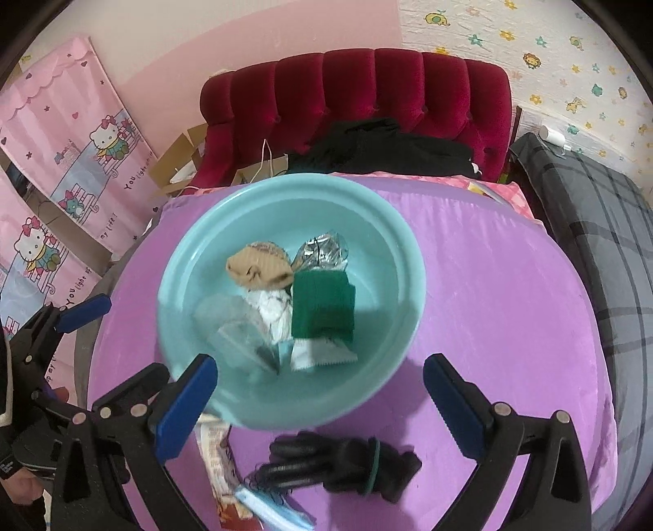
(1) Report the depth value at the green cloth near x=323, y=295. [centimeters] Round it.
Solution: Its depth is about 25 cm.
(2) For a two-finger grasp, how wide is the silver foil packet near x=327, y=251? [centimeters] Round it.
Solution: Probably around 4 cm.
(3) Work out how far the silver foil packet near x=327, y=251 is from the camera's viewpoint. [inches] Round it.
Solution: Maybe 11 in.
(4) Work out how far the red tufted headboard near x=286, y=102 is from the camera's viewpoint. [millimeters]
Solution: Maybe 746 mm.
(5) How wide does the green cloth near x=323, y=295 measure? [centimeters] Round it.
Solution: That'd be about 6 cm.
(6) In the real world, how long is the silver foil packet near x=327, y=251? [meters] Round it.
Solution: About 0.06 m.
